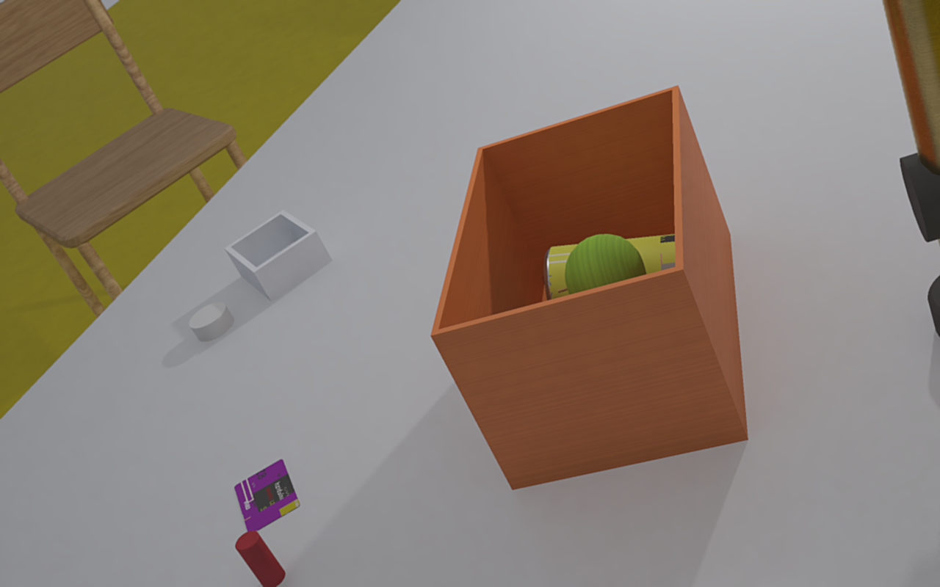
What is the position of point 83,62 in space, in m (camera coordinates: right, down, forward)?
(-1.811, -1.085, 5.689)

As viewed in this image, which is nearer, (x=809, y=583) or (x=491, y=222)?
(x=809, y=583)

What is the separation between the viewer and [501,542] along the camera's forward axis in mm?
970

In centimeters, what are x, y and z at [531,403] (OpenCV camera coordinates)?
(4.8, 8.7, 95.8)

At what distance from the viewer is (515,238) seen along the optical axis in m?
1.196

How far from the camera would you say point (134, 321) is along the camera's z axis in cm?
158.4

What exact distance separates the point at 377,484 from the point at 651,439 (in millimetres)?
269

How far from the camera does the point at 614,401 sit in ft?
3.105

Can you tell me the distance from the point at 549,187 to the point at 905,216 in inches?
12.98

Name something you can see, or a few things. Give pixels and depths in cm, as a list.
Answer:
- tray [284,263]: 146.6 cm
- cylinder [260,559]: 102.0 cm

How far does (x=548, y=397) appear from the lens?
3.124 feet

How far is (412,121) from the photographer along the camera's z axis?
1.757m

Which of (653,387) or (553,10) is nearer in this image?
(653,387)

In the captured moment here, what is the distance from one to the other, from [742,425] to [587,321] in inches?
6.04

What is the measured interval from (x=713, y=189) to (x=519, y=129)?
0.477 m

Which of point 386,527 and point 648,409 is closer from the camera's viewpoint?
point 648,409

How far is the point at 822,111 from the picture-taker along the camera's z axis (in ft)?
4.309

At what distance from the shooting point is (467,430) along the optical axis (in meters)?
1.108
